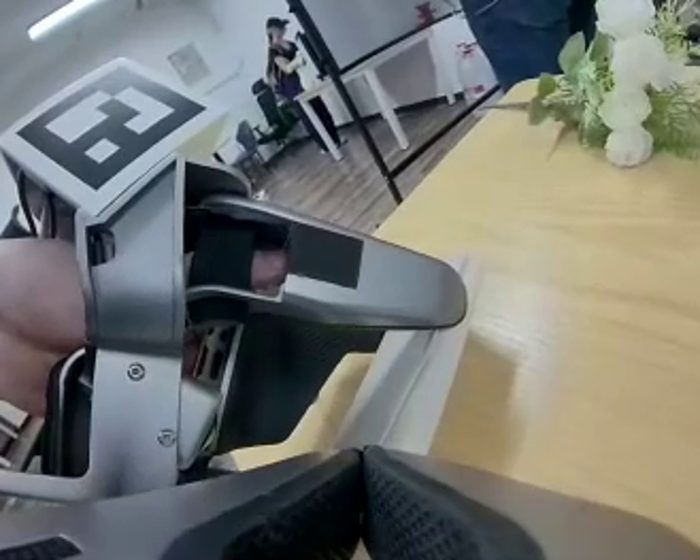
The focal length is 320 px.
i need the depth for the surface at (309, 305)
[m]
0.117 meters
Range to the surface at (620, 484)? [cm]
9.4 centimeters
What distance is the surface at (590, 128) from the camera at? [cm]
22.4 centimeters
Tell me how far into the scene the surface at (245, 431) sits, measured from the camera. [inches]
5.6 inches
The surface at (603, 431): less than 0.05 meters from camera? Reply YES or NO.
NO
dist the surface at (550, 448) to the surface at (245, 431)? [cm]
14.3 centimeters
